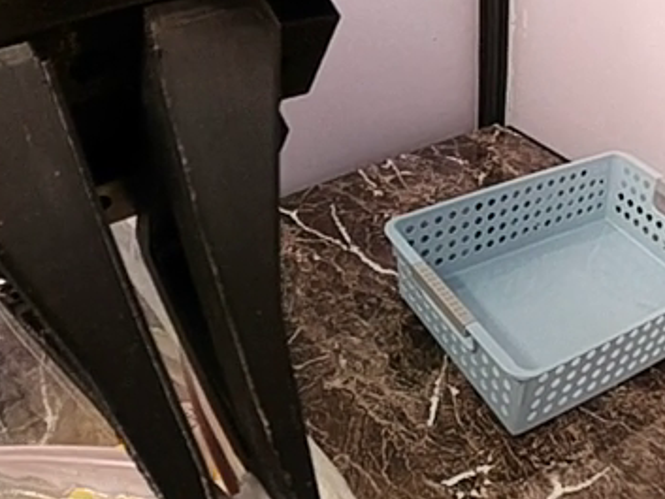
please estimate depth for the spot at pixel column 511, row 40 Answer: 84.1 cm or so.
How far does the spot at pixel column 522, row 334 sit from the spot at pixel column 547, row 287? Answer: It's about 7.1 cm.
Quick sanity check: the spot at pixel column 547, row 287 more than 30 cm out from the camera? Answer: yes
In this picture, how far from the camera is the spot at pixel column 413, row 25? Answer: It's 79.8 cm away.
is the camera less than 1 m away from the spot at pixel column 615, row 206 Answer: yes
